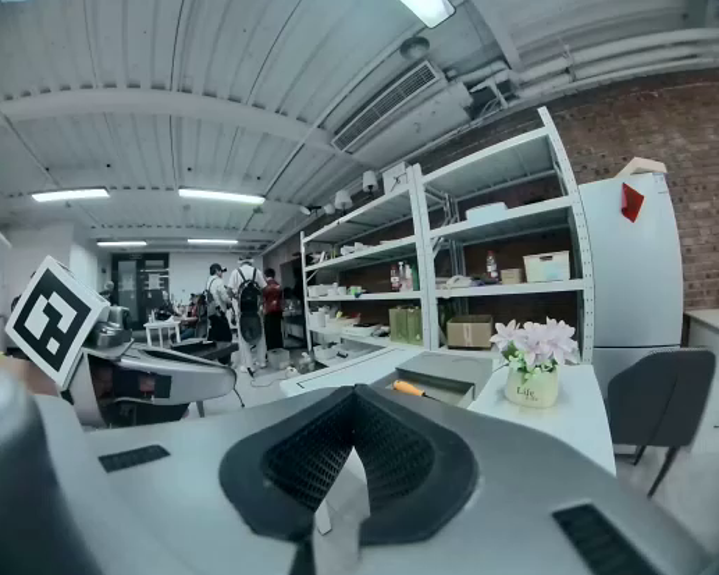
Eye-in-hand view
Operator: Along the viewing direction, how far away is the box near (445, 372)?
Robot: 53 centimetres.
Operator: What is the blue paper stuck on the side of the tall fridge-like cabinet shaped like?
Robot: The paper is red, and it's diamond-shaped.
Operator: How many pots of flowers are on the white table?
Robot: There is one pot of flowers on the table.
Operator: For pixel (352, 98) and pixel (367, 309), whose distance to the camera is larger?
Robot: Pixel (367, 309) is farther.
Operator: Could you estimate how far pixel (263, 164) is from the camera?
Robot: About 254 centimetres from the camera.
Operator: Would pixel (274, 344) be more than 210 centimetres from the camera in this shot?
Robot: Yes
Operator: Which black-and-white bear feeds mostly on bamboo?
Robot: The giant panda
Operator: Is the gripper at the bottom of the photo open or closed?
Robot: It's hard to tell, because the gripper's tips aren't clearly shown.
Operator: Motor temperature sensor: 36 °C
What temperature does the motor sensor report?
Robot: 36 °C
